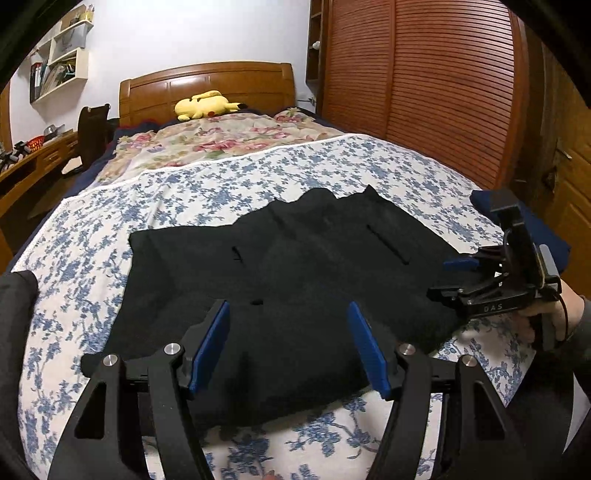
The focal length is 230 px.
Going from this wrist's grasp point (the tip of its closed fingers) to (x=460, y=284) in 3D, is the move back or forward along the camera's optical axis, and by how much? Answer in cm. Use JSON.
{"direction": "forward", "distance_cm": 7.4}

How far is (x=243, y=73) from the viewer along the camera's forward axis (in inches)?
54.39

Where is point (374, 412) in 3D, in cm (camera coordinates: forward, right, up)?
(14.7, 7.1, -13.8)

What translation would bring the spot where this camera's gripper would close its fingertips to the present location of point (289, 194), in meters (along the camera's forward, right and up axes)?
(0.363, -0.003, 0.157)

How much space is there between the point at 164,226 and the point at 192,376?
14.91 inches

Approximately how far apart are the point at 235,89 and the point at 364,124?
1036 mm

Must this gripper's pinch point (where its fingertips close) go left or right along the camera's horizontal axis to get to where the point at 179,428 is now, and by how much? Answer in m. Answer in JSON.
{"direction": "left", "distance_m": 0.030}

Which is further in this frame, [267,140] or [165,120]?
[165,120]

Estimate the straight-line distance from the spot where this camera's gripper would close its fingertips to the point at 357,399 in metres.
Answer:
0.114

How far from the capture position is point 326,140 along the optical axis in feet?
2.671

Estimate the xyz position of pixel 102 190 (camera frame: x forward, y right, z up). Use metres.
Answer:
(0.535, -0.612, 0.193)

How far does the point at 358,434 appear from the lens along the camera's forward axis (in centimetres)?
13.3

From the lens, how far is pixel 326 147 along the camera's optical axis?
0.768 meters

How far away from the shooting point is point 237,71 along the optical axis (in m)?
1.356

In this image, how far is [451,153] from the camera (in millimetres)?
709

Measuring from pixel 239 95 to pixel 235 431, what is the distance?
191.7 centimetres

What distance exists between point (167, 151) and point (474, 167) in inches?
50.24

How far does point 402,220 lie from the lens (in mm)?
385

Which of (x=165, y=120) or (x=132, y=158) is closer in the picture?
(x=132, y=158)

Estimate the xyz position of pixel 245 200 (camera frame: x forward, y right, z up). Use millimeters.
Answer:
(461, -94, 102)

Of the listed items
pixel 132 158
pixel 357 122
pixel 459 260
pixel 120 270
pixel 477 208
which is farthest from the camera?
pixel 357 122

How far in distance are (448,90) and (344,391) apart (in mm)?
1060

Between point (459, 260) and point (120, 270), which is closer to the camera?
point (459, 260)

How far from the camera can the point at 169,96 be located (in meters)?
1.233

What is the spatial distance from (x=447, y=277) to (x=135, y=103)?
6.500 feet

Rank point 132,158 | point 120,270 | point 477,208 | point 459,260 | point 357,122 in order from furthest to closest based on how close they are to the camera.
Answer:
point 357,122, point 132,158, point 477,208, point 120,270, point 459,260

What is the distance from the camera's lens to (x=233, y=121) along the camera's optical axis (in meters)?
1.259
